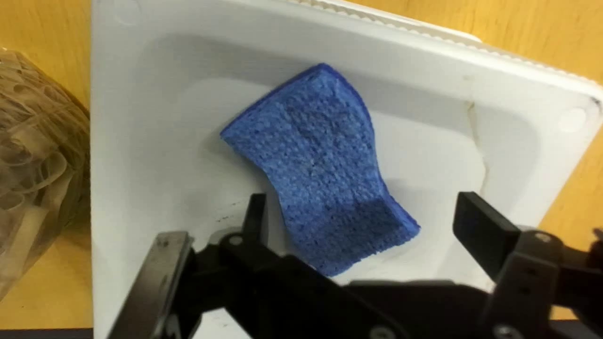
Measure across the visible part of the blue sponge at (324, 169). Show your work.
True size ≈ 10.8 cm
Edges: (272, 90), (378, 252)
Size in pixels = √((378 − 272)² + (252 − 90)²) = 194 px
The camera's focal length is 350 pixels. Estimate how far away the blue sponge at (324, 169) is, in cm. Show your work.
Depth = focal length × true size / size in pixels = 350 × 10.8 / 194 = 19.5 cm
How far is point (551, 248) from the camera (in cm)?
11.6
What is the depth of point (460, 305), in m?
0.094
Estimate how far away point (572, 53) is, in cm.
31.4
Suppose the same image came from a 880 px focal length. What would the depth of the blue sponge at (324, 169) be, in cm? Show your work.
Depth = focal length × true size / size in pixels = 880 × 10.8 / 194 = 49.0 cm
